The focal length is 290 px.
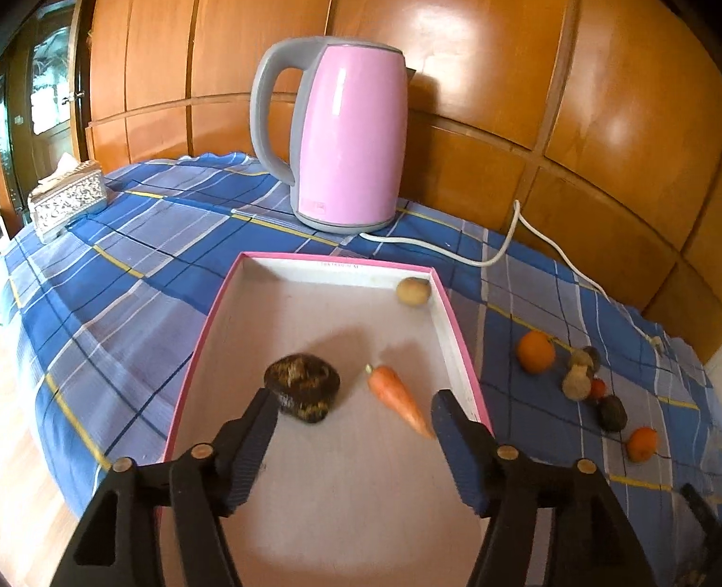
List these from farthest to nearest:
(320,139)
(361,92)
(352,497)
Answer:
(320,139) > (361,92) > (352,497)

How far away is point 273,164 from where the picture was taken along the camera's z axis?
1.030 feet

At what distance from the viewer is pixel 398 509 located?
0.135 m

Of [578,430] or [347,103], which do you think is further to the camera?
[347,103]

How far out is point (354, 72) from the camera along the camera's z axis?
0.799 feet

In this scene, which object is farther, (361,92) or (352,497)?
(361,92)

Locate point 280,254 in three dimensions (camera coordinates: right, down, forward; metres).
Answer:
(-0.074, -0.037, 0.263)

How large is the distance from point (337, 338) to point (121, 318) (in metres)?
0.213

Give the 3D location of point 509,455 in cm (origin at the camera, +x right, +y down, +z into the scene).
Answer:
(4.4, 4.6, 6.7)

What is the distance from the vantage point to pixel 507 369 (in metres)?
0.239

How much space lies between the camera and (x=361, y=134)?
0.289 m

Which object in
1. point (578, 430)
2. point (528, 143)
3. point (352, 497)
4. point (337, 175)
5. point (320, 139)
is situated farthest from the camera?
point (528, 143)

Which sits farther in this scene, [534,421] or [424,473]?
[534,421]

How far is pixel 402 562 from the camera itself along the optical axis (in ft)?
0.359

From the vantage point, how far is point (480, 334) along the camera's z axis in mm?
266

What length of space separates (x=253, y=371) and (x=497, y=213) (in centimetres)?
45.3

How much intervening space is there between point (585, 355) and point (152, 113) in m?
1.074

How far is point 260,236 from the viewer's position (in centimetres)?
33.7

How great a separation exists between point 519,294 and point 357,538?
32.7cm

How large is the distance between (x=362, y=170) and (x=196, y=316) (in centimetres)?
23.5

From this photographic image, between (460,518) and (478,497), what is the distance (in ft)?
0.381

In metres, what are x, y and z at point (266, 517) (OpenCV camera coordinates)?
(-0.052, 0.124, 0.120)

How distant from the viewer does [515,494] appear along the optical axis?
0.051 m
